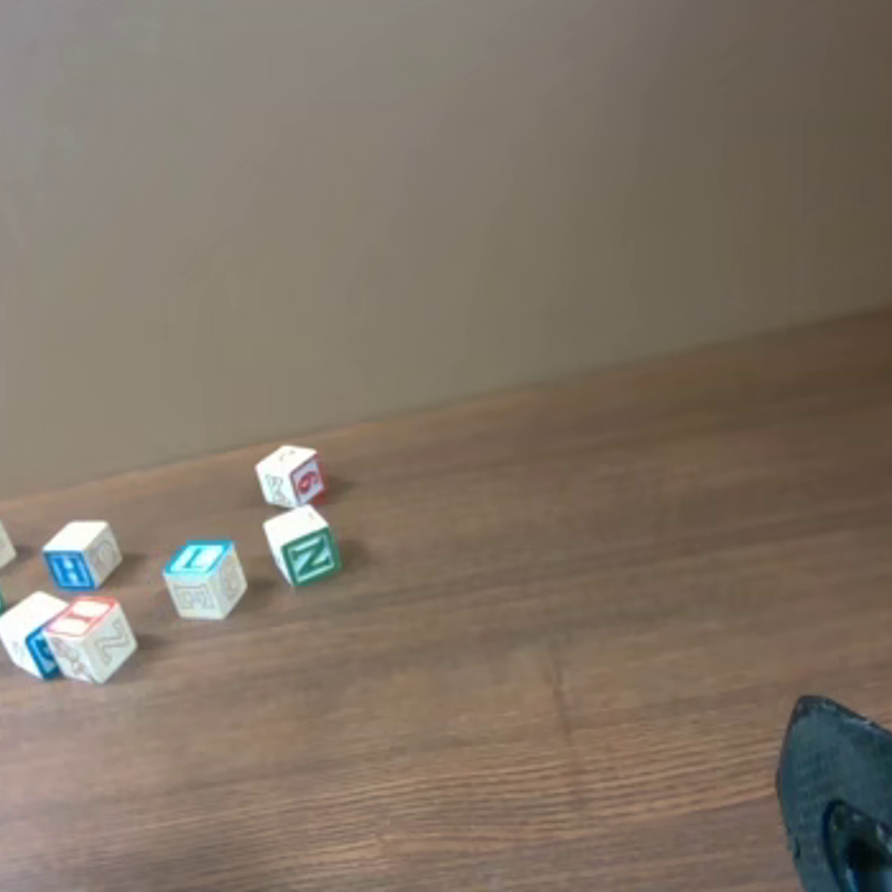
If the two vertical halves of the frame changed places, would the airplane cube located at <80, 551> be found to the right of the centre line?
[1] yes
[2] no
1
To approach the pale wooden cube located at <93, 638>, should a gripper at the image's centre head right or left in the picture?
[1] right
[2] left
2
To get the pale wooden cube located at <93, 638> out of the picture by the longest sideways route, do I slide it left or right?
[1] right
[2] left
1
